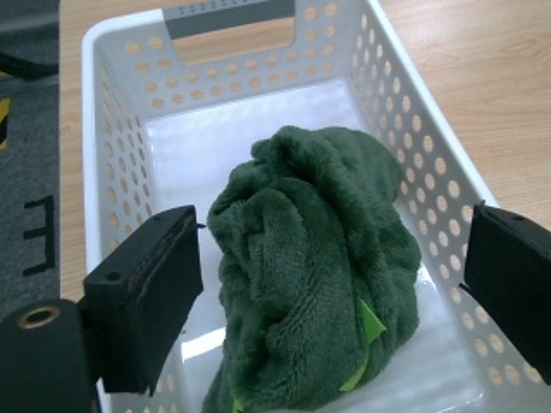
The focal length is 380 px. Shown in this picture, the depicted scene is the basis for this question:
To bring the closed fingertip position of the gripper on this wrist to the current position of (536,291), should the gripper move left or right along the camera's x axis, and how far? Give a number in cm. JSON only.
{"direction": "right", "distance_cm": 3.7}

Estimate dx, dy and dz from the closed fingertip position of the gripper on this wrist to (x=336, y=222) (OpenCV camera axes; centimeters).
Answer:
(0.8, -0.1, 3.2)

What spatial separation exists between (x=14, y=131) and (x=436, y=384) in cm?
121.4

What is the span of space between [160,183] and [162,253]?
0.185 metres

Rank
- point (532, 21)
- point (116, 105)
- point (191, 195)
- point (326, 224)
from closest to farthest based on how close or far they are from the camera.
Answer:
point (326, 224) → point (116, 105) → point (191, 195) → point (532, 21)

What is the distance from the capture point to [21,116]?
1078mm

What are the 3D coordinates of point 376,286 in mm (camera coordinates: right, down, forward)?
(41, 32, 148)

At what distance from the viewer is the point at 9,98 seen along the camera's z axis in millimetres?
1112

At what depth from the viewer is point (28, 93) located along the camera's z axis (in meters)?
1.115

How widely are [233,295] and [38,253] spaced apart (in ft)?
2.951

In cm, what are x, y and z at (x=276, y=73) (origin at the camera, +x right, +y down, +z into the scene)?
(0.1, -9.6, 26.9)

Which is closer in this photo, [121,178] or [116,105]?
[121,178]

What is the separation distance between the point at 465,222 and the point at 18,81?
1327 millimetres

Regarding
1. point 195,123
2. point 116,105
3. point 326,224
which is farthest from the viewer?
point 195,123

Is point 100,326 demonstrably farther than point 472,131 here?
No

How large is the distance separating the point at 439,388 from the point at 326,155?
0.448 feet

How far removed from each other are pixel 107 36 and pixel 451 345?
0.853 ft

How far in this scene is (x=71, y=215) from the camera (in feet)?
0.820

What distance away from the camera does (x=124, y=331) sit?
67 mm

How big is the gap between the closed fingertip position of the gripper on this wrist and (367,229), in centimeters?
4.2

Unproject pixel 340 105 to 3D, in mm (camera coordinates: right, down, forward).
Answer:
(48, -75, 276)

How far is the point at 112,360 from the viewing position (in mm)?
69

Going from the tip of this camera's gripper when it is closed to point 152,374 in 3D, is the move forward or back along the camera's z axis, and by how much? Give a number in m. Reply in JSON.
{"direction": "back", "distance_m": 0.040}

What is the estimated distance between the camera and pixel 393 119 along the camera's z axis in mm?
220

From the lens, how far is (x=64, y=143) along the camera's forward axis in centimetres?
27.7

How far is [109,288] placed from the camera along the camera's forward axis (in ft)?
0.215

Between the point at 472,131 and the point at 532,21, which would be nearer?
the point at 472,131
